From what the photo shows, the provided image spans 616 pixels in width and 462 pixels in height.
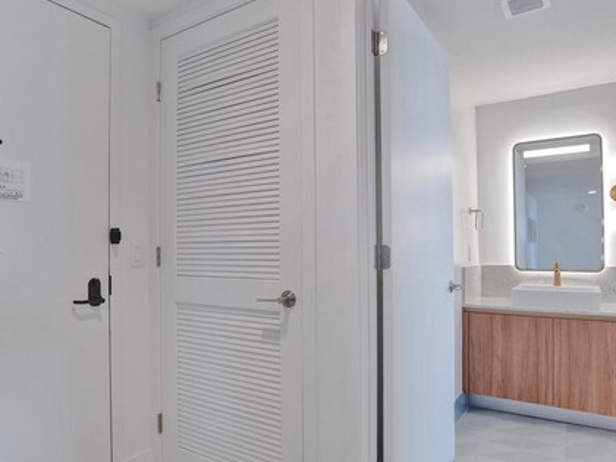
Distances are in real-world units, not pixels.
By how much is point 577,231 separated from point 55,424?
3.58 meters

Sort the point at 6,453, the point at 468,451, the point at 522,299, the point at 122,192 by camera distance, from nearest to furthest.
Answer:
the point at 6,453 → the point at 122,192 → the point at 468,451 → the point at 522,299

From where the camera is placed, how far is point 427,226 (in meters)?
2.11

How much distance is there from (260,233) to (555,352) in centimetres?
228

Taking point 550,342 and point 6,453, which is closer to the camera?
point 6,453

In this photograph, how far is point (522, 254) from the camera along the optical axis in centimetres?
368

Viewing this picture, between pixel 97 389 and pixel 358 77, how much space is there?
173cm

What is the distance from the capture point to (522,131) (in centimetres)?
370

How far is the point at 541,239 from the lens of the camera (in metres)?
3.60

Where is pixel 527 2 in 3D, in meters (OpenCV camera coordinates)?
(1.03, -1.07, 2.25)

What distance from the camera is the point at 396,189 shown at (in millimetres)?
1798

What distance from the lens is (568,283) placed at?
348 cm

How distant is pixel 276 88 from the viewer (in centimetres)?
188

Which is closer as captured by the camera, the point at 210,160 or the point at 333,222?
the point at 333,222

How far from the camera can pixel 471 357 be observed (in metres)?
3.30

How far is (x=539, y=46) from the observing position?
9.04ft

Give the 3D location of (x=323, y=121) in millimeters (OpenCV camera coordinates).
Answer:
(54, -414, 1742)

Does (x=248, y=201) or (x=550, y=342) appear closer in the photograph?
(x=248, y=201)

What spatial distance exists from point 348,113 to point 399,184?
13.9 inches

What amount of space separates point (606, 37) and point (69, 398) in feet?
10.9

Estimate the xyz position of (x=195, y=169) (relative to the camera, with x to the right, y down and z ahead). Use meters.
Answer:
(-0.53, -0.29, 2.12)

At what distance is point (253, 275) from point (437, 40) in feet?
5.74

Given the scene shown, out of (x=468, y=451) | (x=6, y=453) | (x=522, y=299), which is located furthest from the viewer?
(x=522, y=299)
